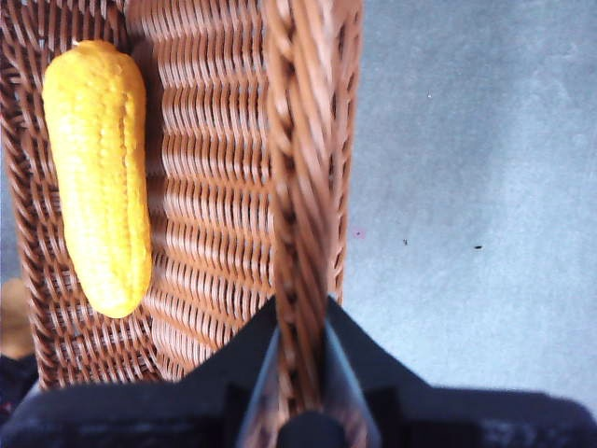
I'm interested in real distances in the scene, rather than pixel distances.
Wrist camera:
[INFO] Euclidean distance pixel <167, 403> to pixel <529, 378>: 33.8 centimeters
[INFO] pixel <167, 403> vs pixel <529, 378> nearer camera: Pixel <167, 403>
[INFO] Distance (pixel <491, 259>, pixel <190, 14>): 26.0 centimeters
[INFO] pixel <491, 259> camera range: 31.8 centimeters
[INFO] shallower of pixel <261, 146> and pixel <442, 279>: Pixel <261, 146>
